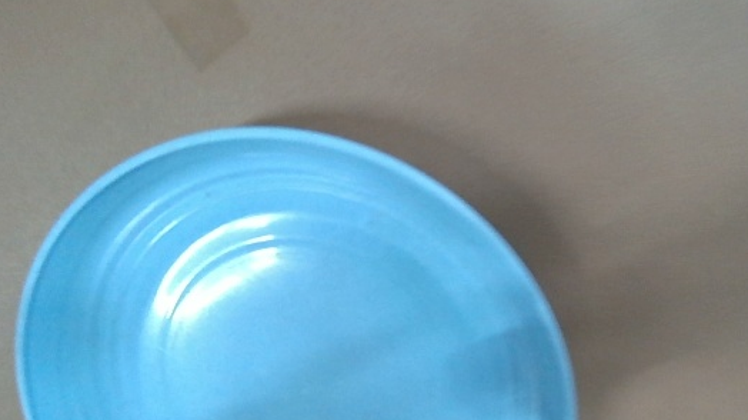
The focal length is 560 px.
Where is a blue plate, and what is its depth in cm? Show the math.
Location: (261, 299)
Endpoints: (16, 349), (556, 323)
Span in pixels = √((556 - 16)² + (349 - 323)²) = 541 px
Actual span ≈ 18.4 cm
Distance from the camera = focal length × actual span / span in pixels = 560 × 18.4 / 541 = 19.0 cm
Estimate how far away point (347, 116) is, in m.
0.18
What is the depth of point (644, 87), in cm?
17.0
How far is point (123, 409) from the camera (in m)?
0.21
